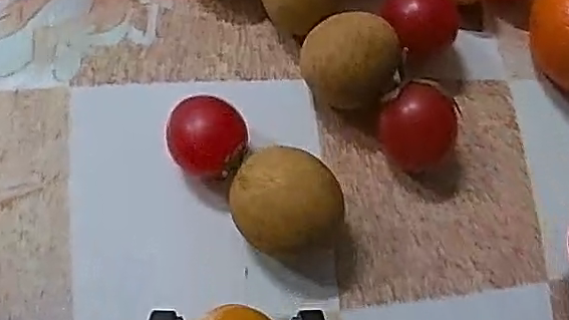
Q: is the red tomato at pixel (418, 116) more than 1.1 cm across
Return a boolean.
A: True
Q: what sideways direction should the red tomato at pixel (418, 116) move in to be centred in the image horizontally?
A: Left
